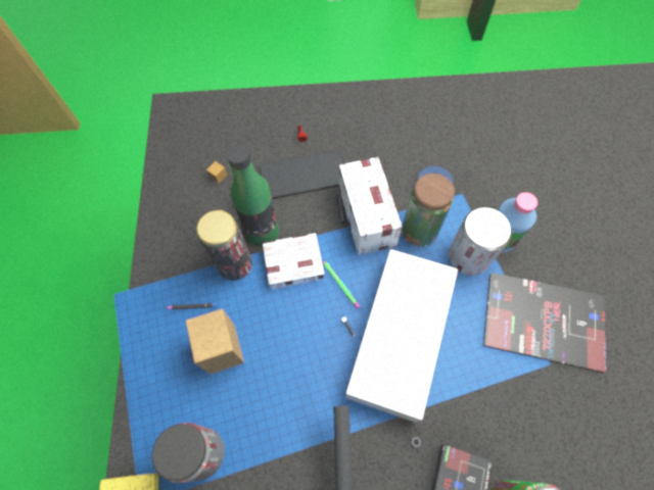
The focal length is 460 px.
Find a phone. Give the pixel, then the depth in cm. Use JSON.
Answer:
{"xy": [302, 174], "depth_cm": 87.2}

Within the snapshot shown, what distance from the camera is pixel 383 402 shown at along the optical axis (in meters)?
0.655

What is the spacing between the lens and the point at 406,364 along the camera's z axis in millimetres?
676

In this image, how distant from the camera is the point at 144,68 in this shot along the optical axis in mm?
2212

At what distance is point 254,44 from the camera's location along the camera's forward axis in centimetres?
227.1

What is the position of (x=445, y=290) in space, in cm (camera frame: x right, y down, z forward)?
(18.5, 7.1, 72.4)

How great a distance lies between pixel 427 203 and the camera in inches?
27.04

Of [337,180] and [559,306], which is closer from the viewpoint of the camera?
[559,306]

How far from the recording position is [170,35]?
90.81 inches

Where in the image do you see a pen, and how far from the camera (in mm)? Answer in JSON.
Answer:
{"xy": [341, 285], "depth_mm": 776}

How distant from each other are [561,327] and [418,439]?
0.292 m

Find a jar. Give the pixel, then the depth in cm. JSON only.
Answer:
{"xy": [187, 452], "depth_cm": 57.3}

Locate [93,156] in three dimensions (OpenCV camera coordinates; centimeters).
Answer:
(-100.7, -38.1, 199.7)

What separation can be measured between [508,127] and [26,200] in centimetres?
188.0

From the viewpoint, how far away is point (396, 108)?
3.105ft

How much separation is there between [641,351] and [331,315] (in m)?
0.491

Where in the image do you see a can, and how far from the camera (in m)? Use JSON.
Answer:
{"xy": [479, 241], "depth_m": 0.694}

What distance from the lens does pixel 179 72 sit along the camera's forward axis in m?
2.197

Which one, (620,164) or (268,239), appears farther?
(620,164)

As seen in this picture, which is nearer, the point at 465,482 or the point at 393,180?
the point at 465,482

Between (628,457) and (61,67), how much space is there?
2.584 metres
